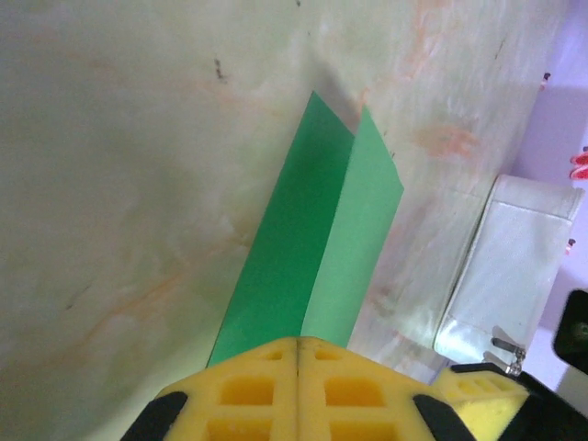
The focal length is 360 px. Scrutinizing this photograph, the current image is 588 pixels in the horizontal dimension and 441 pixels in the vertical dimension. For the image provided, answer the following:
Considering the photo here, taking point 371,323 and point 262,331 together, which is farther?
point 371,323

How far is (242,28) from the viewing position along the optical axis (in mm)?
77

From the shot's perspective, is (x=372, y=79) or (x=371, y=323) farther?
(x=371, y=323)

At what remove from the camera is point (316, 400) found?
0.201ft

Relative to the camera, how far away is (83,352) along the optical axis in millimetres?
70

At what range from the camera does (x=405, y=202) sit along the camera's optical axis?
19.9 cm

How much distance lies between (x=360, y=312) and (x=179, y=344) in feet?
0.401

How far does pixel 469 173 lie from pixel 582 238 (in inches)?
15.76

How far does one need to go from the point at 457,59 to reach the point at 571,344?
0.551ft

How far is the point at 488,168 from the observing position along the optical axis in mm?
389

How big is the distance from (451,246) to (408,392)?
12.66 inches

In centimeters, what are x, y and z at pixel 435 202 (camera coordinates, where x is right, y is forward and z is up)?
(9.8, 25.1, 1.2)

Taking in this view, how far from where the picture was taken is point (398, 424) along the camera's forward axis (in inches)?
2.18

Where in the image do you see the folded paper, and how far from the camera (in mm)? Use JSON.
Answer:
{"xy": [312, 230], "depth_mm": 115}

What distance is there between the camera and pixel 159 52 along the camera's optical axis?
2.52 inches

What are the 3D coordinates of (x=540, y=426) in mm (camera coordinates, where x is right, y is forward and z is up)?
(129, 187, -108)

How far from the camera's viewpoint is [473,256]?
0.446m

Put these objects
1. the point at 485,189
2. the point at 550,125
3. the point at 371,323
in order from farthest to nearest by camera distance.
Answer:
the point at 550,125
the point at 485,189
the point at 371,323
